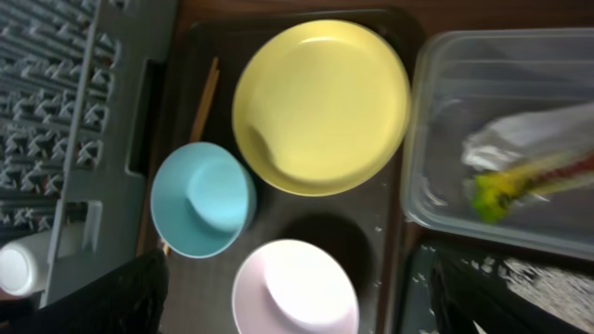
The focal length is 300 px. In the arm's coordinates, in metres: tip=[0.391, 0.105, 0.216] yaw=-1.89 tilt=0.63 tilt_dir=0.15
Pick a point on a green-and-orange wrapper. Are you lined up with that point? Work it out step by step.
Green-and-orange wrapper: at (514, 178)
Going straight down, the gripper lands at: (364, 226)
Offset right in the image ≈ 0.121 m
Offset up in the image ≈ 0.043 m
Image right, in the arm's axes = (cos(yaw), sin(yaw)) = (cos(-1.89), sin(-1.89)) = (-0.314, -0.949)
Image up, in the arm's axes = (-sin(yaw), cos(yaw)) = (0.949, -0.314)
Move = offset right × image right + offset up × image up = 0.121 × (-0.314, -0.949) + 0.043 × (0.949, -0.314) = (0.003, -0.128) m
Goal = tip + move = (0.391, 0.105) + (0.003, -0.128) = (0.394, -0.023) m
Length of the move = √(0.003² + (-0.128)²) = 0.128 m
Lined up (within 0.02 m)? 0.128 ≥ 0.02, so no
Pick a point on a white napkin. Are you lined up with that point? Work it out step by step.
White napkin: at (514, 139)
Going straight down, the gripper lands at: (364, 226)
Offset right in the image ≈ 0.126 m
Offset up in the image ≈ 0.075 m
Image right, in the arm's axes = (cos(yaw), sin(yaw)) = (cos(-1.89), sin(-1.89)) = (-0.314, -0.949)
Image up, in the arm's axes = (-sin(yaw), cos(yaw)) = (0.949, -0.314)
Move = offset right × image right + offset up × image up = 0.126 × (-0.314, -0.949) + 0.075 × (0.949, -0.314) = (0.032, -0.143) m
Goal = tip + move = (0.391, 0.105) + (0.032, -0.143) = (0.423, -0.038) m
Length of the move = √(0.032² + (-0.143)²) = 0.147 m
Lined up (within 0.02 m)? 0.147 ≥ 0.02, so no
